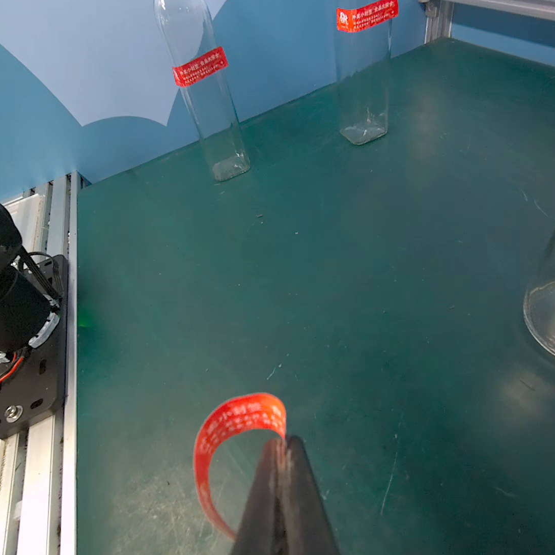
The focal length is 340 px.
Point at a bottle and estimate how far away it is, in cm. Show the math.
Position in the image: (199, 56)
Endpoints: (177, 84), (223, 71)
Size in pixels = sqrt((223 - 177)^2 + (84 - 71)^2) = 48 px
True size: about 5.5 cm
Depth = focal length * true size / size in pixels = 340 * 5.5 / 48 = 39.0 cm
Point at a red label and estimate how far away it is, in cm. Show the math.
Position in the image: (355, 21)
Endpoints: (337, 22), (397, 8)
Size in pixels = sqrt((397 - 337)^2 + (22 - 8)^2) = 62 px
True size: about 6.8 cm
Depth = focal length * true size / size in pixels = 340 * 6.8 / 62 = 37.3 cm
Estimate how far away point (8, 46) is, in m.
0.468
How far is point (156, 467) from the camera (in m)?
0.257
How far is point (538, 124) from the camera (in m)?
0.438
